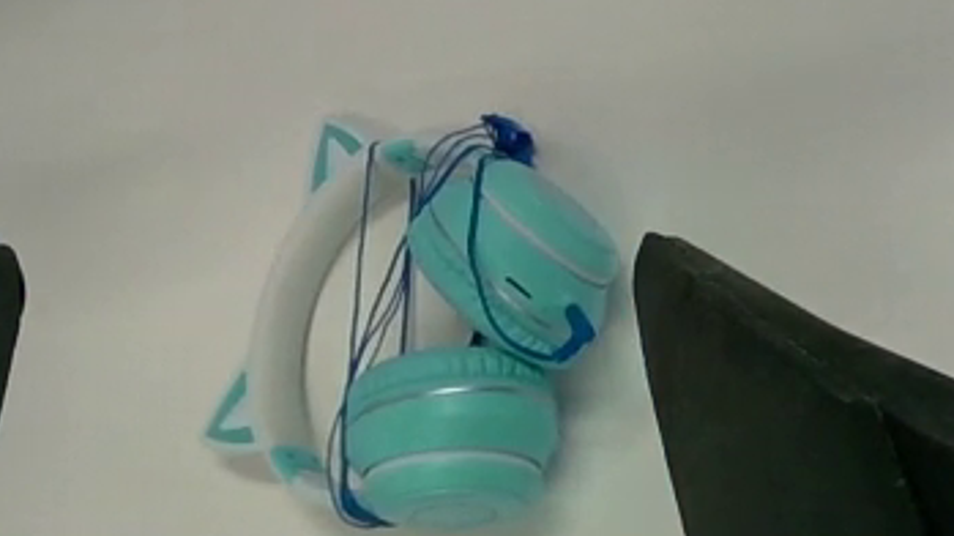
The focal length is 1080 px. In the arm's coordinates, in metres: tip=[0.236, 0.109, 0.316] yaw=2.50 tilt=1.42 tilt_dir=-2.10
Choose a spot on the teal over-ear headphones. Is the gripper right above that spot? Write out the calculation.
Teal over-ear headphones: pixel (446, 433)
Spot straight below the gripper: (894, 530)
Offset right in the picture: about -0.128 m
Offset up in the picture: about 0.039 m
Picture right, in the arm's axes = (cos(yaw), sin(yaw)) = (cos(2.50), sin(2.50)) = (-0.801, 0.598)
Picture up, in the arm's axes = (-sin(yaw), cos(yaw)) = (-0.598, -0.801)
Move = offset right * picture right + offset up * picture up = -0.128 * (-0.801, 0.598) + 0.039 * (-0.598, -0.801) = (0.079, -0.108) m
New position = tip + move = (0.236, 0.109) + (0.079, -0.108) = (0.315, 0.001) m
Distance to move = sqrt(0.079^2 + (-0.108)^2) = 0.134 m
Lined up (within 0.02 m)? 0.134 >= 0.02, so no
